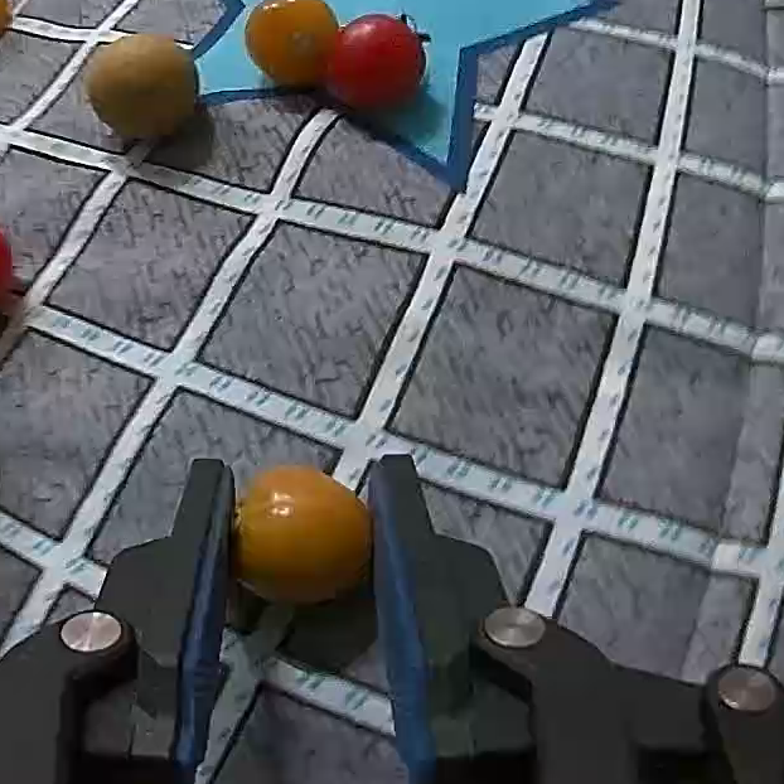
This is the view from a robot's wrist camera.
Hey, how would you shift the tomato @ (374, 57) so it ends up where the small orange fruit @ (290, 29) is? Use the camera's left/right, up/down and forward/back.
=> left 1.9 cm, up 0.9 cm and forward 0.7 cm
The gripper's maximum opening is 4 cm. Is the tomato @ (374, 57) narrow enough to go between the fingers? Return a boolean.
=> true
